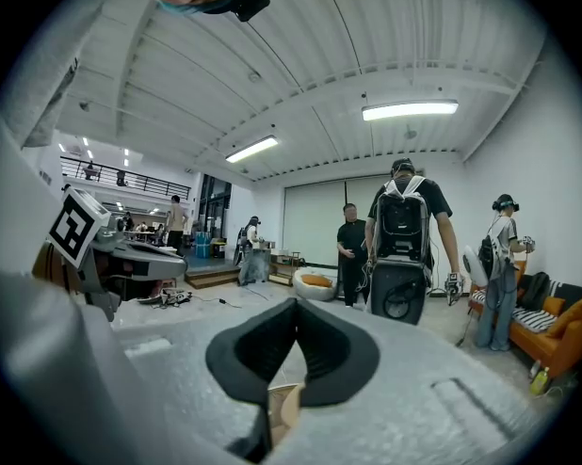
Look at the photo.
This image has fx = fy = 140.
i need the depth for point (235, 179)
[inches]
Maybe 157.6 in.
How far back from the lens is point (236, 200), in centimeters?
500.7 cm.
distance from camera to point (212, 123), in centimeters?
Roughly 191.9 cm.
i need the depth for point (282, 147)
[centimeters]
I'd estimate 270.6 cm.
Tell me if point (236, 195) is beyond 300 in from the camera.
no
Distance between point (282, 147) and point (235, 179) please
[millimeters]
Roughly 1979 mm in a straight line.
